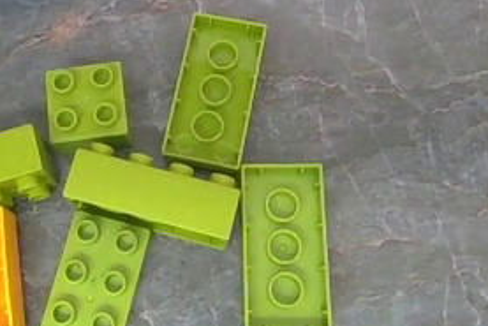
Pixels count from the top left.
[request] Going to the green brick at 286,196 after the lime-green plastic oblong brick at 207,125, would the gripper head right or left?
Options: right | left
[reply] right
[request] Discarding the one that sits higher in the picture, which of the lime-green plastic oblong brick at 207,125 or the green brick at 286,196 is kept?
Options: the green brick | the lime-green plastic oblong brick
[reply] the green brick
